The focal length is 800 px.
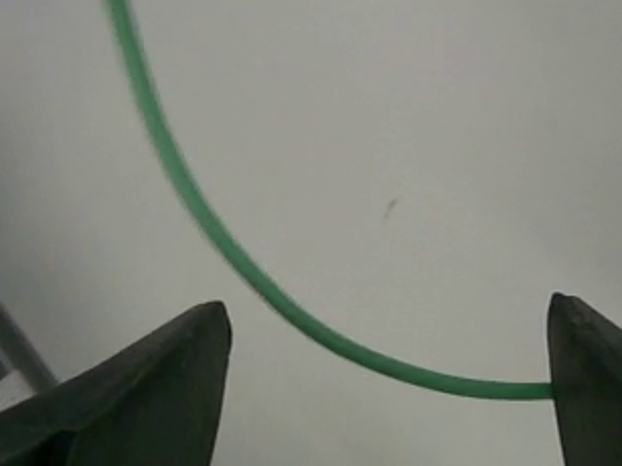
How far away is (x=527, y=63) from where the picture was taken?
369 mm

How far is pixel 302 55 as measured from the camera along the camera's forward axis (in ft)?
1.416

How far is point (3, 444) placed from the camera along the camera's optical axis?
87 millimetres

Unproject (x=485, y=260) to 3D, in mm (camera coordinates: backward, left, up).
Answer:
(-355, -79, -12)

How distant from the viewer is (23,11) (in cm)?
54.9

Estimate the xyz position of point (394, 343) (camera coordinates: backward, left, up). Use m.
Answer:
(-0.366, -0.038, -0.050)

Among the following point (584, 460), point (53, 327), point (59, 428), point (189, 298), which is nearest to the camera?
point (59, 428)

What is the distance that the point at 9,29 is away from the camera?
550 mm

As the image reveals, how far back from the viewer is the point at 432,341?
0.357 metres

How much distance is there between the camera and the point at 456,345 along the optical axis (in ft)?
1.153

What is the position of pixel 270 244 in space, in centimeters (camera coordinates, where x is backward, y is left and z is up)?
(-41.1, 1.9, -0.5)

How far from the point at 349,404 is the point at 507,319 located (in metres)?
0.083

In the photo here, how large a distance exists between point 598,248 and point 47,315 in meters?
0.304

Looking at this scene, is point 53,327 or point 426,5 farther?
point 53,327

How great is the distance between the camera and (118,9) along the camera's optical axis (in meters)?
0.494

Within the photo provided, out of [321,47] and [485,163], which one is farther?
[321,47]

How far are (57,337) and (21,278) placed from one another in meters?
0.049

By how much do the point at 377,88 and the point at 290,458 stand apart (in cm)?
18.5

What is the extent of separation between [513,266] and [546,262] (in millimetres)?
15

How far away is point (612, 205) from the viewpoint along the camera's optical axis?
1.094ft

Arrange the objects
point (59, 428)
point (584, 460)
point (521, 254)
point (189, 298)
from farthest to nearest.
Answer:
point (189, 298) → point (521, 254) → point (584, 460) → point (59, 428)

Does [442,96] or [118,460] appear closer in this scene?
[118,460]

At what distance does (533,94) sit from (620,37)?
4.7 centimetres
